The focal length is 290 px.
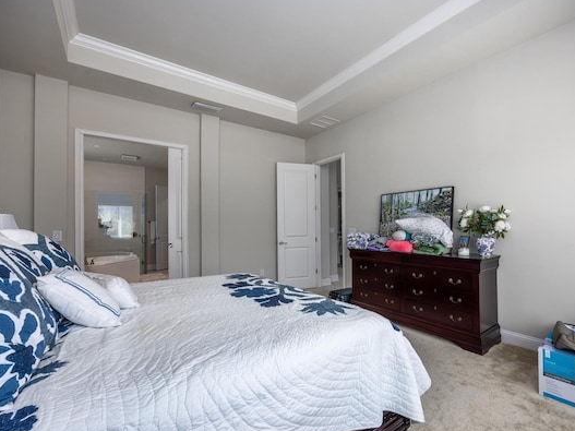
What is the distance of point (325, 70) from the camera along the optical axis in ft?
11.4

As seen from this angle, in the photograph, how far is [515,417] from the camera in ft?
5.01

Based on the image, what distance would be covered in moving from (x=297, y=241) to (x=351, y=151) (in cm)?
174

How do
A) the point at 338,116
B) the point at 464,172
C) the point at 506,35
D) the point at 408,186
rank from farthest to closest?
the point at 338,116 > the point at 408,186 > the point at 464,172 > the point at 506,35

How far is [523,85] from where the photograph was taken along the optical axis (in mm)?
2415

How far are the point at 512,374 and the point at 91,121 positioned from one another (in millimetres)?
4838

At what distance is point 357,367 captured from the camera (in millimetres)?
1224

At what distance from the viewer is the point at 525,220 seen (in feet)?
7.82

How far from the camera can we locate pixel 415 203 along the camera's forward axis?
3268 mm

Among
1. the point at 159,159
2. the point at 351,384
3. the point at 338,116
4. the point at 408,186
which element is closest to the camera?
the point at 351,384

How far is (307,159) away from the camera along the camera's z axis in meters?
5.28

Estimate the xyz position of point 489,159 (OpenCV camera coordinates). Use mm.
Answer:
(1983, -542, 2642)

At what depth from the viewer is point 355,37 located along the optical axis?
2.86 meters

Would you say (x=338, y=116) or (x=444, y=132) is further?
(x=338, y=116)

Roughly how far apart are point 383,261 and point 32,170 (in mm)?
3846

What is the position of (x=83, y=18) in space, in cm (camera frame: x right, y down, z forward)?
(-180, -176, 277)

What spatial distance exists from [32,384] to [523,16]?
349 centimetres

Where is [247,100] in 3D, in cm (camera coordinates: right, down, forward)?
(-53, -157, 405)

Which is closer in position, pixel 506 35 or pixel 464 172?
pixel 506 35

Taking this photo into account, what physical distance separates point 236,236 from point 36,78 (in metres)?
2.85

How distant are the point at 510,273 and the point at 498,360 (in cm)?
81

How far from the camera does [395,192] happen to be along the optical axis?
354 centimetres

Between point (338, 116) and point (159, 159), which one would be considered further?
point (159, 159)
